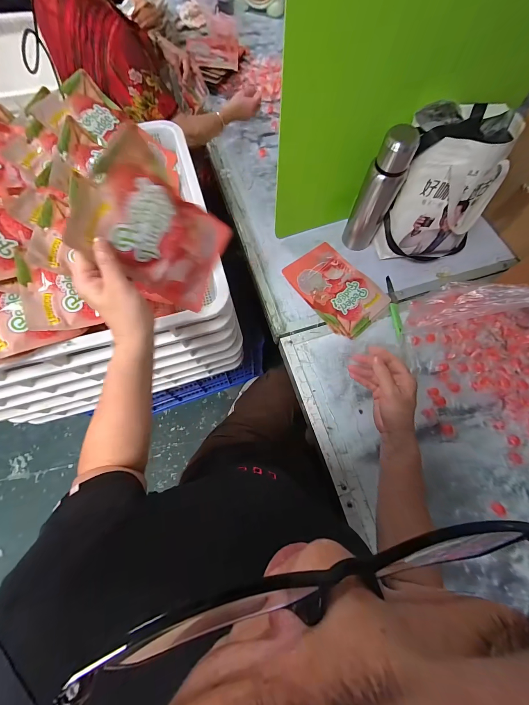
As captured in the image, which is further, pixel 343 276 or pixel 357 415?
pixel 343 276

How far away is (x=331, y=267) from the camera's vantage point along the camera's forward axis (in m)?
0.728

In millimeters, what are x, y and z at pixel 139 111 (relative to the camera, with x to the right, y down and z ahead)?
(-294, -567, 650)

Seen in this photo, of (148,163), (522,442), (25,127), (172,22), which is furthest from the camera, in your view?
(172,22)

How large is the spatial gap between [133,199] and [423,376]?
0.655 metres

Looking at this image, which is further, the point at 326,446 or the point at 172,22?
the point at 172,22

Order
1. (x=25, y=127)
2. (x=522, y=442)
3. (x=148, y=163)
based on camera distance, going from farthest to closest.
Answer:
(x=522, y=442) → (x=25, y=127) → (x=148, y=163)

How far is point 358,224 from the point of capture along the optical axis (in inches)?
27.15

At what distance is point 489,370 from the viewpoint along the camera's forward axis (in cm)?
61.7

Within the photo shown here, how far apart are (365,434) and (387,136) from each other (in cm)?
57.5

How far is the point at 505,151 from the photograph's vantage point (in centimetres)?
49.4

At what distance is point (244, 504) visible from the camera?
58.3cm

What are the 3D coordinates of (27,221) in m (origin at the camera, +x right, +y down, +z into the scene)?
(-0.376, -0.207, 0.438)

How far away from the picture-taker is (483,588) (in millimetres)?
492

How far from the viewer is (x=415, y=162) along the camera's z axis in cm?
53.9

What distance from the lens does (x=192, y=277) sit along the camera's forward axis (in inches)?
17.14

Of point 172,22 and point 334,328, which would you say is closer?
point 334,328

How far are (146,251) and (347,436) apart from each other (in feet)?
1.678

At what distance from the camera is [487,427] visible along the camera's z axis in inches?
23.27

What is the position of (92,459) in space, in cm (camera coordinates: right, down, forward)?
(-23.1, 14.4, 37.0)

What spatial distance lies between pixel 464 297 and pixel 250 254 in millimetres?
514

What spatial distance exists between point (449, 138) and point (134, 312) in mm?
607

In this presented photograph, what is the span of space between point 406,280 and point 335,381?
0.346m
